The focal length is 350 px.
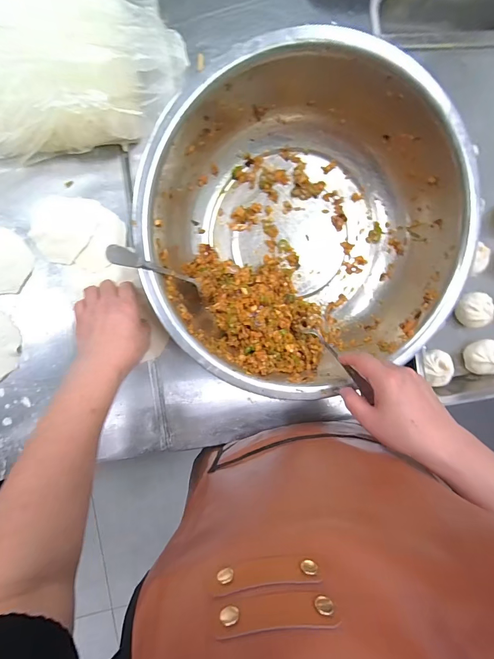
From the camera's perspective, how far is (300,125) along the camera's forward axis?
0.457 meters

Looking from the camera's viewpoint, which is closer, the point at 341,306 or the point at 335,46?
the point at 335,46

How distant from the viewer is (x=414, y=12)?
0.548 metres

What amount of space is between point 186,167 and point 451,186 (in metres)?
0.307

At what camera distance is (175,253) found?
1.442ft

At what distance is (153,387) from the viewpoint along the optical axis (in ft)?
1.608

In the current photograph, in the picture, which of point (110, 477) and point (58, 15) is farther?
point (110, 477)

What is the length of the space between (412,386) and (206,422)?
0.926 ft

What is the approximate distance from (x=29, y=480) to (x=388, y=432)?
32.6cm

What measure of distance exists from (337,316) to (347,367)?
0.118 m

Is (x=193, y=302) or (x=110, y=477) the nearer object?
(x=193, y=302)

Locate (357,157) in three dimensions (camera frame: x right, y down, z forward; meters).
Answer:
(0.145, -0.224, 0.473)

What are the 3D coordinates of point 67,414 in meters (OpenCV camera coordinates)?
(-0.165, 0.079, 0.312)

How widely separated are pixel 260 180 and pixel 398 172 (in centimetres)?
17.6

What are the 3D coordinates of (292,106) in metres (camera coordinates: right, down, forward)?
(0.056, -0.268, 0.440)

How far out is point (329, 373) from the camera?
17.52 inches

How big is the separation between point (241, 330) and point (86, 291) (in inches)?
7.77

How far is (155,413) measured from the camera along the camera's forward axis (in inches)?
19.17

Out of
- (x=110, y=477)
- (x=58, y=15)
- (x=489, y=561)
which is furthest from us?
(x=110, y=477)

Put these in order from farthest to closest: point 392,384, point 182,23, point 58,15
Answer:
point 182,23, point 58,15, point 392,384

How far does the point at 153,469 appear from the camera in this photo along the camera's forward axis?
1.315 metres

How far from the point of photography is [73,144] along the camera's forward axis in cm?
45.6

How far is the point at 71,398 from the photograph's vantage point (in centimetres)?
32.1
